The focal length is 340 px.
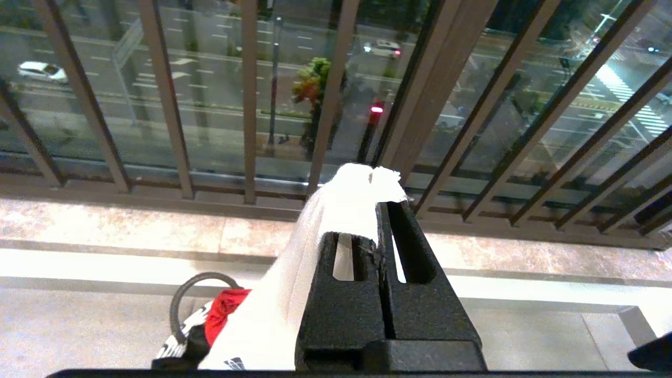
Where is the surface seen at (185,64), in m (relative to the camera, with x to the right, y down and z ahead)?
(-0.248, -0.203, 0.549)

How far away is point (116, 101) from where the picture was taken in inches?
23.31

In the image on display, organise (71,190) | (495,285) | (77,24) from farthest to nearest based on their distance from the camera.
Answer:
(495,285)
(71,190)
(77,24)

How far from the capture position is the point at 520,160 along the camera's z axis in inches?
26.64

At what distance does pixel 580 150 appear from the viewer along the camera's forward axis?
67.8 centimetres

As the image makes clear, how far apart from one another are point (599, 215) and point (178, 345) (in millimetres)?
993

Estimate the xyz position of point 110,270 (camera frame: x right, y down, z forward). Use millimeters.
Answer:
(-551, 197, 814)

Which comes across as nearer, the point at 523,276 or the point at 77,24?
the point at 77,24

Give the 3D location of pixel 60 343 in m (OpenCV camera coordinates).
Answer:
(-0.648, 0.360, 0.783)

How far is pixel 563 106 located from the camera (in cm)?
60.0

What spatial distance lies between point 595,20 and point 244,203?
70.8cm

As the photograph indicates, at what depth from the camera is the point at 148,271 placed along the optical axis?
82.3cm

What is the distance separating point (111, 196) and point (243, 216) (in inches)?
11.13

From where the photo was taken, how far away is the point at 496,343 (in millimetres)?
940

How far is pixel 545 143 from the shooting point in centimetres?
66.9

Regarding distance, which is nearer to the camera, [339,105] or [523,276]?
[339,105]

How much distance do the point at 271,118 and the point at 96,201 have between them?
44.6 centimetres

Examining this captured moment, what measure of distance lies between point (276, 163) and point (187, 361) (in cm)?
38.7

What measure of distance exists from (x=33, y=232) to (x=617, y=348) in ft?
4.93

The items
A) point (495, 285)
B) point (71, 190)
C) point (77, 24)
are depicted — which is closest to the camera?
point (77, 24)

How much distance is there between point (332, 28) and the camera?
519 millimetres

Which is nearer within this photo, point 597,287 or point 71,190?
point 71,190

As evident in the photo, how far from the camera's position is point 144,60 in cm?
53.9
